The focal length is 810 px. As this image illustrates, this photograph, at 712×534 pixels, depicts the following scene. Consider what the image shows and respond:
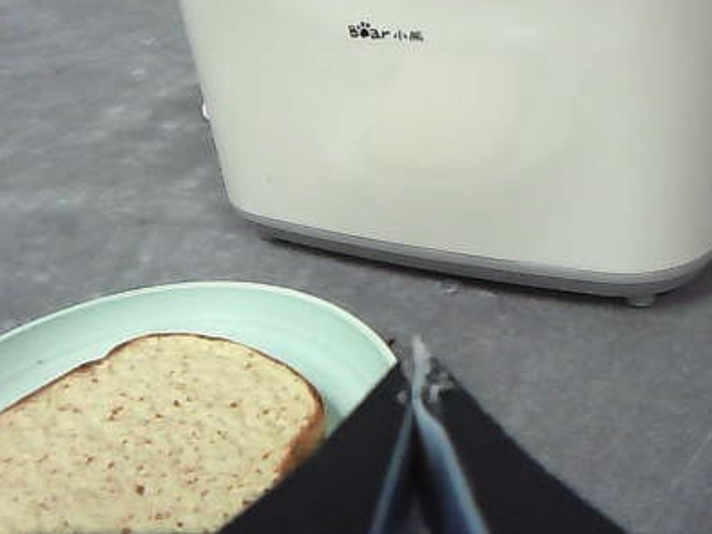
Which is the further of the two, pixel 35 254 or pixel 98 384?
pixel 35 254

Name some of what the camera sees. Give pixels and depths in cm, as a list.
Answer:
- bread [78, 451]: 28.4 cm
- toaster [477, 118]: 31.1 cm

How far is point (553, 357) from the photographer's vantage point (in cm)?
32.3

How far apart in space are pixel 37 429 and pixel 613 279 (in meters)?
0.222

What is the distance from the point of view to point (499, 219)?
0.334m

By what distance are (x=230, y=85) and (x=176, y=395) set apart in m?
0.139

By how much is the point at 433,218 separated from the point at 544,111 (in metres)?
0.074

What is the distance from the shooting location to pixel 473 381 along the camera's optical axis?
319 mm

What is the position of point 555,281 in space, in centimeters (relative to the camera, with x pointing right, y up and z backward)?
(8.4, -0.6, -34.1)

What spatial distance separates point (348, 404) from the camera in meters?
0.311

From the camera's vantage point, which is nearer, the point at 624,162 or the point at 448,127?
the point at 624,162

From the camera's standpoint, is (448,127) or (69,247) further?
(69,247)

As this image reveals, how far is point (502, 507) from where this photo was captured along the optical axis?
0.282ft

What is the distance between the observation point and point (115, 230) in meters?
0.456

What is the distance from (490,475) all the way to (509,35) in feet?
0.734

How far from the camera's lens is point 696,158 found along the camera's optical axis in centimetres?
29.6

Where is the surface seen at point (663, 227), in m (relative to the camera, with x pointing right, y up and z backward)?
(0.120, 0.015, -0.311)

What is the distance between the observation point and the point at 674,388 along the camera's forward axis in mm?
300
